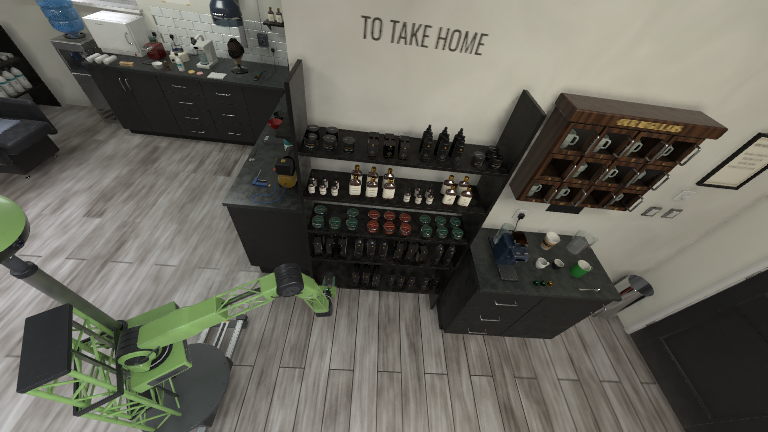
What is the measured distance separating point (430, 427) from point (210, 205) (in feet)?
9.40

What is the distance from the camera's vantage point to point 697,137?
4.273 ft

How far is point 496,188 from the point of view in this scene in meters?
1.45

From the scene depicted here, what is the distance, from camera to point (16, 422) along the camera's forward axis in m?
1.67

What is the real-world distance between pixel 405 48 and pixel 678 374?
305.7 centimetres

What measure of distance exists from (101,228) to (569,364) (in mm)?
4339

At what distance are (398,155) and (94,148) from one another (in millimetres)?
4086

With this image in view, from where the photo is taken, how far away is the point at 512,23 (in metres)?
1.10

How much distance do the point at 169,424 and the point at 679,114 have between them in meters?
3.04

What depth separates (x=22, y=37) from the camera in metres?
3.26

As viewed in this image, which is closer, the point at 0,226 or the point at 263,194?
the point at 0,226

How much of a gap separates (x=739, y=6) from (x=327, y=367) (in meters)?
2.79

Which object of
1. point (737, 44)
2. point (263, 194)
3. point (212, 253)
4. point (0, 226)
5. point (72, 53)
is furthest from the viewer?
point (72, 53)

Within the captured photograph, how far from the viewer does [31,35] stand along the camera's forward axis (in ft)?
10.64

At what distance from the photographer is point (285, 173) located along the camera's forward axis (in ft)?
6.26

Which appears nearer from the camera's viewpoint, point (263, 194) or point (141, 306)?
point (263, 194)

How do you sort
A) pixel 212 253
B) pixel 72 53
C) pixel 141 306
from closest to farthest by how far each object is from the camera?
pixel 141 306 → pixel 212 253 → pixel 72 53

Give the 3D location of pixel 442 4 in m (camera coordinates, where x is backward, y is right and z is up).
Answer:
(-1.054, 0.221, 0.800)

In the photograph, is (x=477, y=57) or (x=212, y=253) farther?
(x=212, y=253)

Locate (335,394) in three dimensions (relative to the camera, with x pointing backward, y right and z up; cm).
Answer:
(-196.0, -34.1, -125.6)

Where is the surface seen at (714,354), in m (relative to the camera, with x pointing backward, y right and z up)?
(-1.944, 2.305, -0.966)

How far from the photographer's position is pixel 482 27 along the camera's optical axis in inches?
43.59

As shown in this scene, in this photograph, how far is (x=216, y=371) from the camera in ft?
5.73
